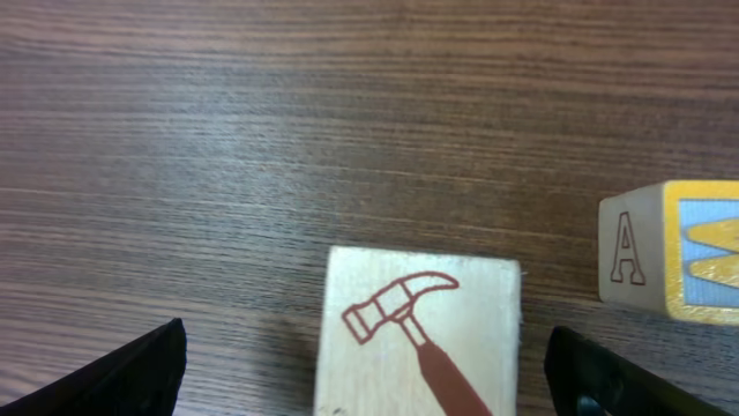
The yellow-faced cube located at x=667, y=224 closer than 7 inches to the fingertips? (yes/no)
Yes.

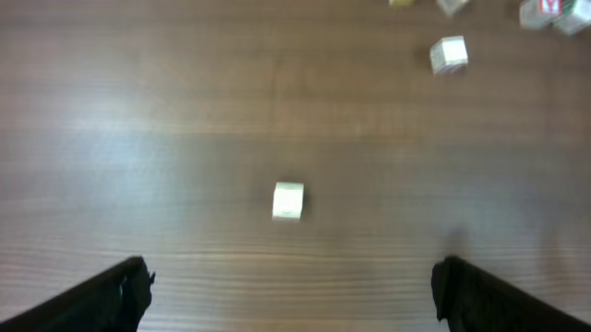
The pale wooden cube located at x=448, y=51 closer than 32 inches to the fingertips? (yes/no)
Yes.

